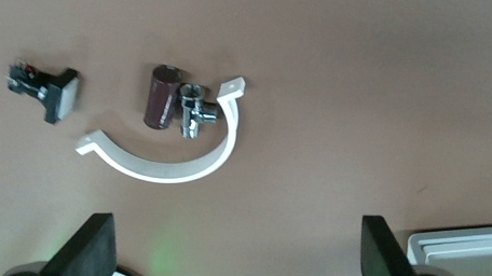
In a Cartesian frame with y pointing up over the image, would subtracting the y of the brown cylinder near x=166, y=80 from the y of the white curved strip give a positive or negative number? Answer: Negative
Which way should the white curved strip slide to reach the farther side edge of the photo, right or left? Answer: Right
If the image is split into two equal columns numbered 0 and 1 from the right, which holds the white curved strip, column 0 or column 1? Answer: Column 1
